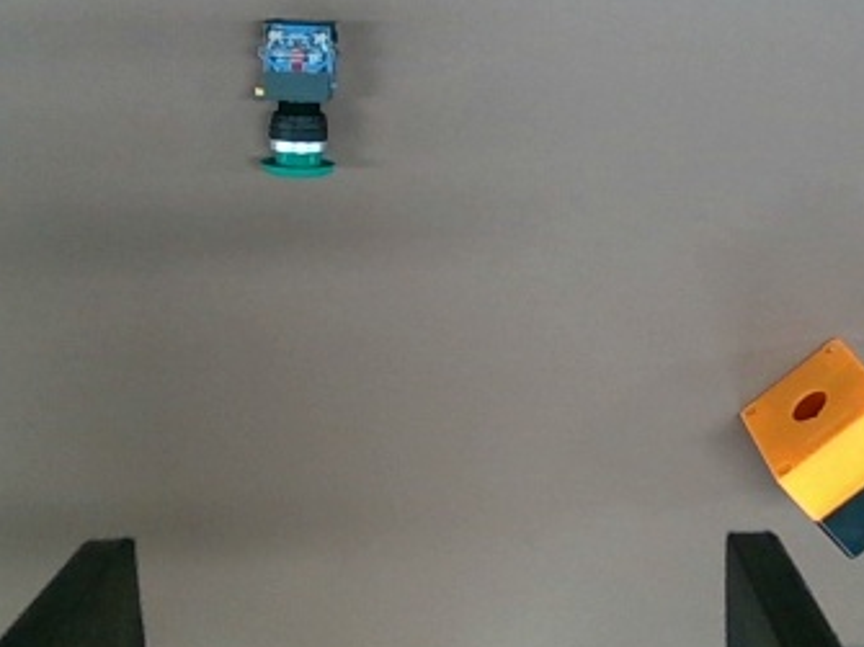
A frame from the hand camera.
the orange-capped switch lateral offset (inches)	7.2 right
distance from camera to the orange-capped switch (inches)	19.8
